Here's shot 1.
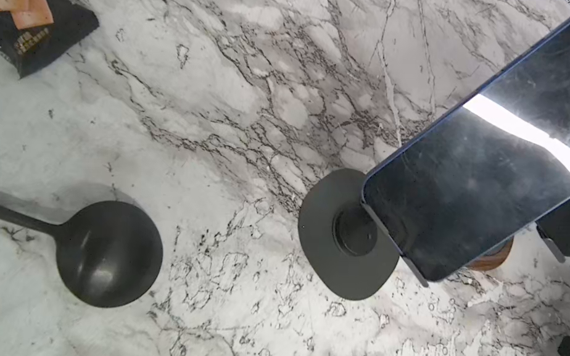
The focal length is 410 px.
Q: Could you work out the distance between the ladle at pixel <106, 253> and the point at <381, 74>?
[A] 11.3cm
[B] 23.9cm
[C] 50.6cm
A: B
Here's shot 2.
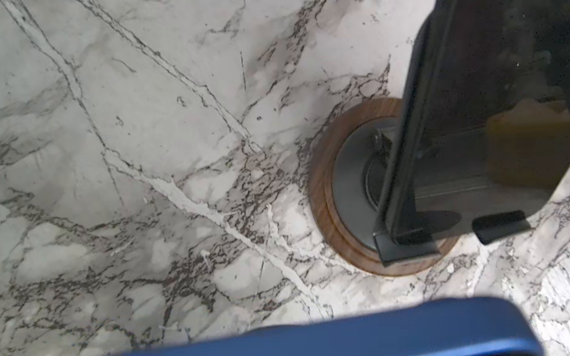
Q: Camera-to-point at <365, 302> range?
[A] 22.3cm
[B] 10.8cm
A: A
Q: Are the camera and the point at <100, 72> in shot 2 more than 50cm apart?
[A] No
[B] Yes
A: A
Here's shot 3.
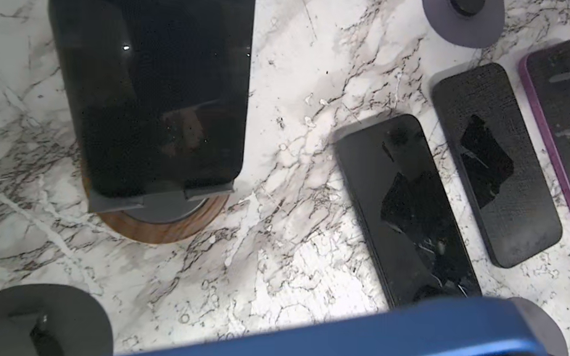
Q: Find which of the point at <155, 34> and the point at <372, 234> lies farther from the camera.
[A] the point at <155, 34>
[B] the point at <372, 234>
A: B
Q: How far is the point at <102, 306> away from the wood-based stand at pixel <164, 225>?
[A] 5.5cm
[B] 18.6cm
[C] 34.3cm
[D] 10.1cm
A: A
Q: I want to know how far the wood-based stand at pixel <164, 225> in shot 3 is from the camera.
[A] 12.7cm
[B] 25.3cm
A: B
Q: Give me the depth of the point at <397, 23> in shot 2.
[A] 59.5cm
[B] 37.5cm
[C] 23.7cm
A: C
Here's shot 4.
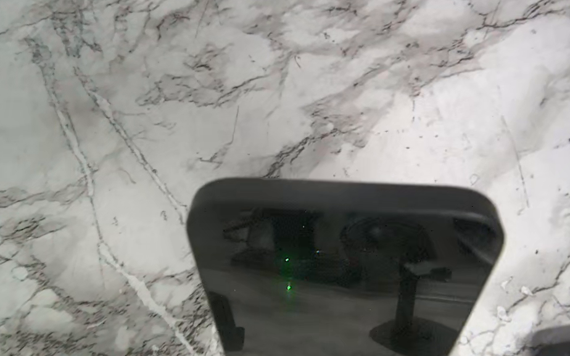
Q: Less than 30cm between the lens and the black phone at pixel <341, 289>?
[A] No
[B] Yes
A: B
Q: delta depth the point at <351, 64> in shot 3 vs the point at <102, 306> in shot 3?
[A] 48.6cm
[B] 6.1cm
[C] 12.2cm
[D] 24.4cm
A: B
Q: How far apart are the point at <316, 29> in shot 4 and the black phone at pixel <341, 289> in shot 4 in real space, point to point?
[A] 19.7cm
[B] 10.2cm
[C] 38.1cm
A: A
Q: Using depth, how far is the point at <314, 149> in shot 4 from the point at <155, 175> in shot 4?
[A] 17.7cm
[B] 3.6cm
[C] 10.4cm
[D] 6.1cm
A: C
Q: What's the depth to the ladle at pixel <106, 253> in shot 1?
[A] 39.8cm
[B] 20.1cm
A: B
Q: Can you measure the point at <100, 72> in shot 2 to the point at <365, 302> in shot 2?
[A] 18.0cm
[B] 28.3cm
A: A
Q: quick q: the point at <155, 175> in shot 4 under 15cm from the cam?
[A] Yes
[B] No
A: B
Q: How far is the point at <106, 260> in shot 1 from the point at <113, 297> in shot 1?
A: 1.8cm
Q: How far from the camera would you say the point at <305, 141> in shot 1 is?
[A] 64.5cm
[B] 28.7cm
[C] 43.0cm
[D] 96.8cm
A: B
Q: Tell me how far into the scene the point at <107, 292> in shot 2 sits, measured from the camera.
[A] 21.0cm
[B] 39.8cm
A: A
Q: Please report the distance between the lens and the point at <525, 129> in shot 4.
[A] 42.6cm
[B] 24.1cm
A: B
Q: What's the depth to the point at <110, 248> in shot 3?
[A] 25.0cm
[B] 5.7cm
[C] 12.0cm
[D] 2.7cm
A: A
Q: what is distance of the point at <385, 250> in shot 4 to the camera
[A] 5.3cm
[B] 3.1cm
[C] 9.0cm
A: C
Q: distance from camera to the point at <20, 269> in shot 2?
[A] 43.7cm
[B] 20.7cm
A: B
